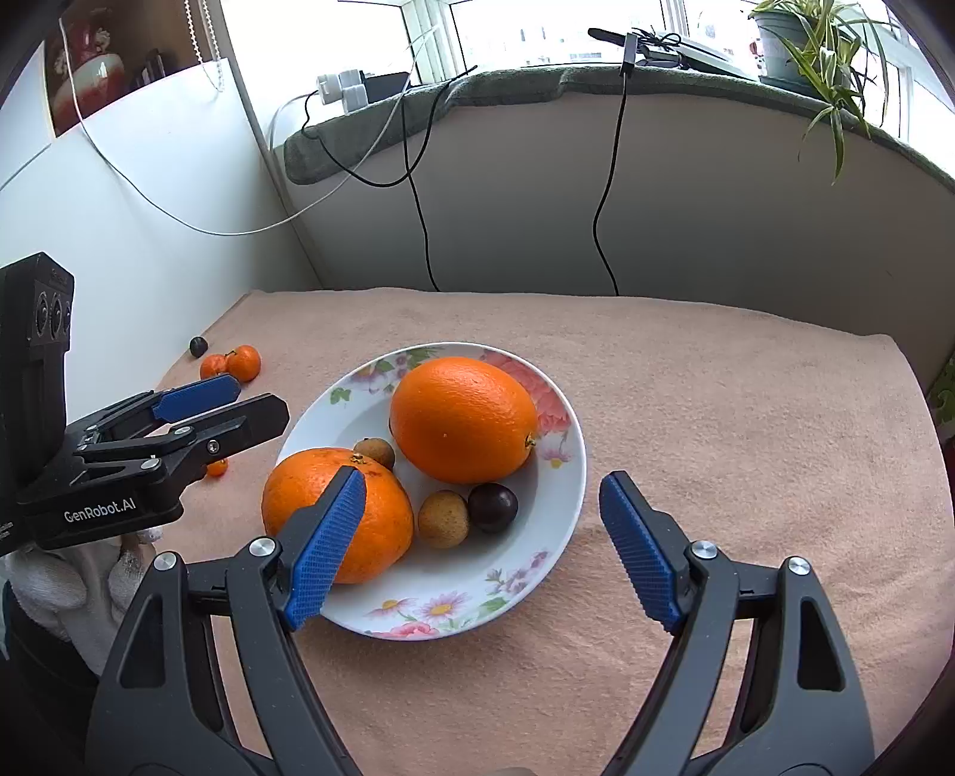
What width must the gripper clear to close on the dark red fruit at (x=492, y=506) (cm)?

2.4 centimetres.

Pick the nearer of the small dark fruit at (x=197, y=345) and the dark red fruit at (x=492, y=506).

The dark red fruit.

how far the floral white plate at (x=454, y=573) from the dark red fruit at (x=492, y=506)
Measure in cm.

3.8 centimetres.

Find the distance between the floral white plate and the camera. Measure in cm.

15.4 centimetres.

